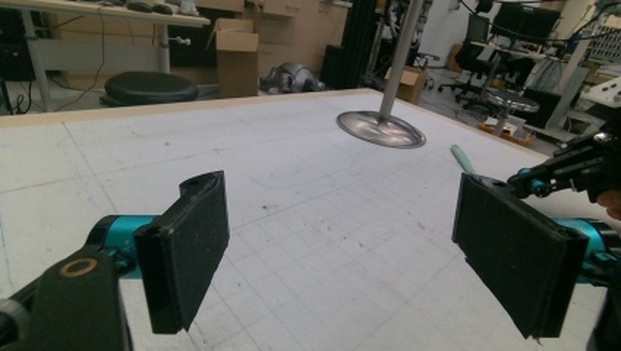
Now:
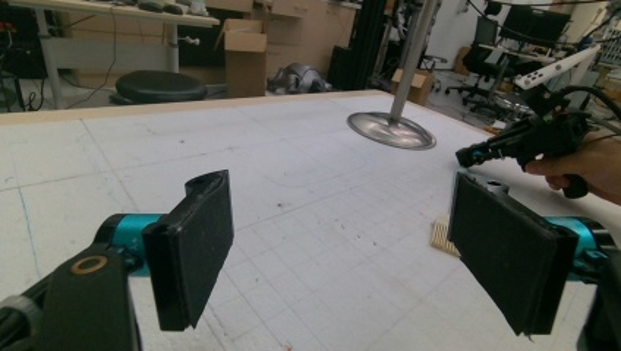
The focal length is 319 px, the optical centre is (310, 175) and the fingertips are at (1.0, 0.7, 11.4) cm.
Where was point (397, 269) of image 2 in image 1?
[383, 271]
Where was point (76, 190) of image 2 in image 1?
[55, 196]
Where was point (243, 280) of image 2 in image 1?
[225, 285]
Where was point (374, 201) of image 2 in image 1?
[361, 201]
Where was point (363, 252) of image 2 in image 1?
[349, 253]
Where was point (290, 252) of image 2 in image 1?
[274, 255]
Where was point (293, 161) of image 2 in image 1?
[280, 162]
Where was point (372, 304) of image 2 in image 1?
[357, 307]
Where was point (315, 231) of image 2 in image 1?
[301, 233]
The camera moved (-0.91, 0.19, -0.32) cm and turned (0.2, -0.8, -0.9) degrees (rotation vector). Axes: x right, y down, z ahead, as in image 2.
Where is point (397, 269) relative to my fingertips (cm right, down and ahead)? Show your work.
Match in image 1: (383, 271)
Lens distortion: small
Corrected for the turn = (383, 271) rotated by (-0.2, 0.8, 0.9) degrees = (386, 274)
Shift in x = 386 - 397 = -11 px
Pixels from centre = 386 - 310 = 76 px
Depth = (focal length * move right - pixels from centre * move ahead) / shift = (319 * (-0.91) - 76 * (-0.32)) / (-11) = (-290.29 - (-24.32)) / (-11) = -265.97 / (-11) = 24.2 cm
Right of the camera = (x - centre x) * depth / focal length = (397 - 310) * 24.2 / 319 = 6.6 cm
Down from the camera = (y - centre y) * depth / focal length = (269 - 175) * 24.2 / 319 = 7.1 cm
From the fingertips = (right, down, depth) - fingertips = (6.6, 7.1, 24.2) - (1.0, 0.7, 11.4) = (5.6, 6.4, 12.8) cm
Would the fingertips close on that exact spot? no
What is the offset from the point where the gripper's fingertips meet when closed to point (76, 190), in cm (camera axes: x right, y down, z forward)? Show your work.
Match in image 1: (55, 196)
Lens distortion: small
Corrected for the turn = (55, 196) rotated by (-0.2, 0.8, 0.9) degrees = (62, 193)
Shift in x = 62 - 76 = -14 px
Pixels from centre = 62 - 310 = -248 px
Depth = (focal length * move right - pixels from centre * move ahead) / shift = (319 * (-0.91) - (-248) * (-0.32)) / (-14) = (-290.29 - 79.36) / (-14) = -369.65 / (-14) = 26.4 cm
Right of the camera: about -19.6 cm
Down from the camera: about 1.3 cm
From the fingertips = (right, down, depth) - fingertips = (-19.6, 1.3, 26.4) - (1.0, 0.7, 11.4) = (-20.6, 0.6, 15.0) cm
Would the fingertips close on that exact spot? no
